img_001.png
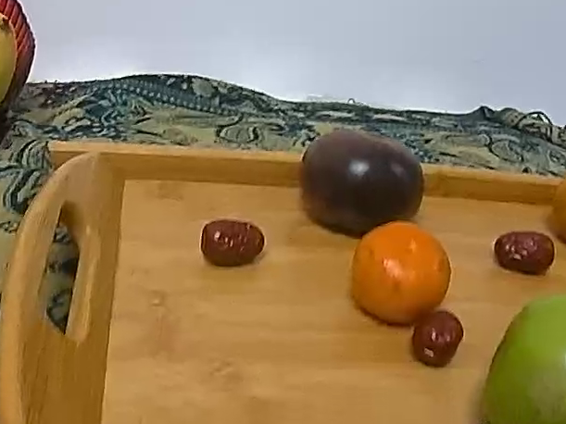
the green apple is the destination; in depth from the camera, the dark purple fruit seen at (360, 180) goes closer
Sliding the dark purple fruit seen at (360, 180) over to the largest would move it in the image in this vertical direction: down.
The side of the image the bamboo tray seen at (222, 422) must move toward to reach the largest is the right.
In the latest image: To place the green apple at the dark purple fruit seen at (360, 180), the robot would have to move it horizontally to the left in the image.
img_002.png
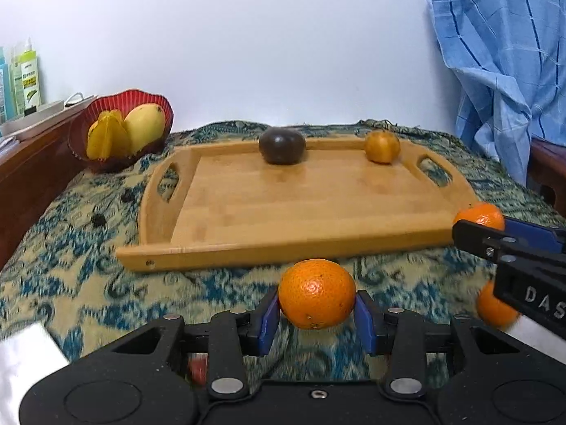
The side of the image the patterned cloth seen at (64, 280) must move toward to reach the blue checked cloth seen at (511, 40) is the right.
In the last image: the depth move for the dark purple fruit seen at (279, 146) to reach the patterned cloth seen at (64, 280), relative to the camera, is closer
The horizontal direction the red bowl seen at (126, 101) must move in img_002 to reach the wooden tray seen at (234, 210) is right.
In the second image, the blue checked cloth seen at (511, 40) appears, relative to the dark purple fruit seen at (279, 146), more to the right.
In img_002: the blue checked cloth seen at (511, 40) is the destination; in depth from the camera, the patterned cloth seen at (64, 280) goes farther
